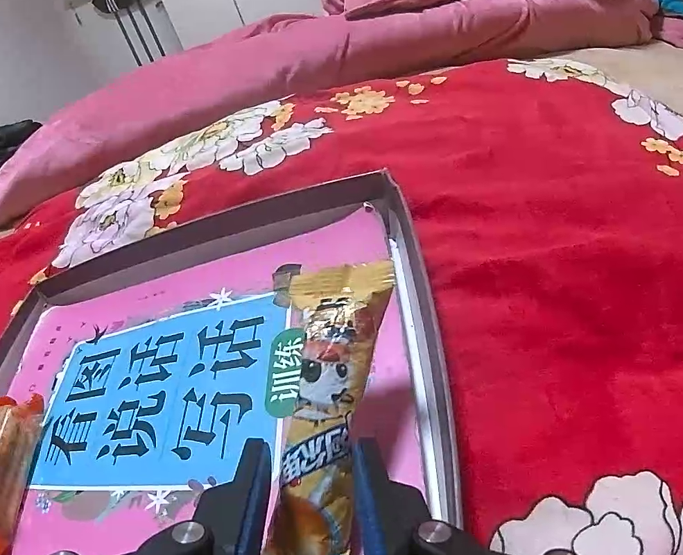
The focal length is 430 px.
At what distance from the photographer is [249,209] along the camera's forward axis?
271mm

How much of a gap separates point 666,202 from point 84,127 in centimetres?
75.5

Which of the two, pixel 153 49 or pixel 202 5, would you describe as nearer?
pixel 202 5

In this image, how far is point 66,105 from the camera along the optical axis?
235.8 centimetres

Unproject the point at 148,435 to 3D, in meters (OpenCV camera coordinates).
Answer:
(-0.094, 0.074, 0.181)

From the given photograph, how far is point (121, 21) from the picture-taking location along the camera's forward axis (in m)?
2.492

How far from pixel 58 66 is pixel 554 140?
328.0 cm

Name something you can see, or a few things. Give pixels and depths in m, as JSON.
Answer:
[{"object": "golden snack bar", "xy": [320, 411], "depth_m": 0.123}, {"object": "red flowered blanket", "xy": [631, 307], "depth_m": 0.163}]

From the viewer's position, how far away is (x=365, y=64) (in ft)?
1.845

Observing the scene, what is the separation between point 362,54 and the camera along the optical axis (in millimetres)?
555

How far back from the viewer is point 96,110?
0.603 m

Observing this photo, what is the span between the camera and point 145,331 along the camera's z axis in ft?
0.805

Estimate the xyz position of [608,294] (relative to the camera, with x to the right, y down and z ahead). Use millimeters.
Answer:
(124, 3, 170)

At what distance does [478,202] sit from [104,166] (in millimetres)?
567

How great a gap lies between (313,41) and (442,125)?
36.2cm

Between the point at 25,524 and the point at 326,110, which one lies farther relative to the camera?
the point at 326,110

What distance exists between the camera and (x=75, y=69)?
246.9 centimetres

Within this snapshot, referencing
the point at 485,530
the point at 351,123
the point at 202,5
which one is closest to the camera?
the point at 485,530
